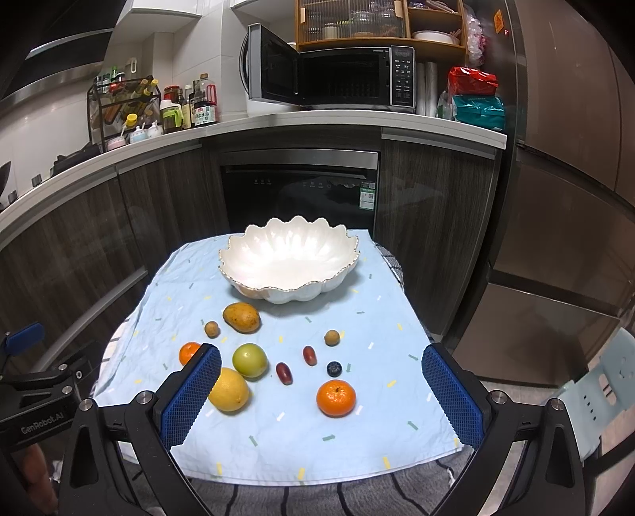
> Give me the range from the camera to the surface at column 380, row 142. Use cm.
Approximately 57.7 cm.
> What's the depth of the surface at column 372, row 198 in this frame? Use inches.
That's 26.6 in.
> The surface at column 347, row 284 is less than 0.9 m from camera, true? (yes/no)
Yes
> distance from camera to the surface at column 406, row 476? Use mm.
Maybe 193 mm.
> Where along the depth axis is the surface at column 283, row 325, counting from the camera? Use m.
Approximately 0.401 m.
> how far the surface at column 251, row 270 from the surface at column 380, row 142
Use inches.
Around 18.2 in, point to point.
